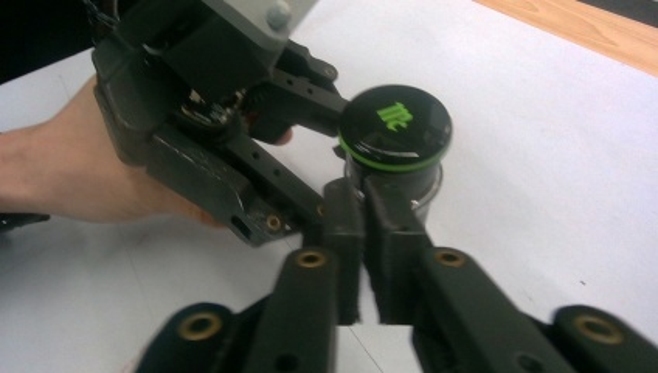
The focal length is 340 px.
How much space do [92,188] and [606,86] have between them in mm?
344

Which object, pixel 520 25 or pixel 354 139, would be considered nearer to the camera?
pixel 354 139

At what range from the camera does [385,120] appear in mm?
120

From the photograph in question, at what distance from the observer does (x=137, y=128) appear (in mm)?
102

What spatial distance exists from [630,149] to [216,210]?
265mm

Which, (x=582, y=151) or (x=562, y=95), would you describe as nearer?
(x=582, y=151)

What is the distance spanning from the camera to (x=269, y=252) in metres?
0.216

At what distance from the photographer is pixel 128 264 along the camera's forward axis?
0.223 metres

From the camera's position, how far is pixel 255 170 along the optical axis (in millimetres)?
122

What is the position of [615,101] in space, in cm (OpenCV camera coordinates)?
(21.2, -6.2, 24.8)

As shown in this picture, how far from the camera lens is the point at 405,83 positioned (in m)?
0.289

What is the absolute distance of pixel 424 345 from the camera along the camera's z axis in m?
0.069

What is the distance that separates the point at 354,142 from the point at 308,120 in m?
0.052

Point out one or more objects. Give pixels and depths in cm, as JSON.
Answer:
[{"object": "lid", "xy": [396, 129], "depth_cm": 11.7}, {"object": "jar", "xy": [412, 182], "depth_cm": 10.1}]

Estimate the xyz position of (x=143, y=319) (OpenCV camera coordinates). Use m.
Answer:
(-0.111, 0.080, 0.202)

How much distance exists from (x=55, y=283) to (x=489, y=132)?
319mm

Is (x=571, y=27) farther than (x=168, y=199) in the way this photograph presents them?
Yes

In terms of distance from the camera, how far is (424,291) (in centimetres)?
6.8
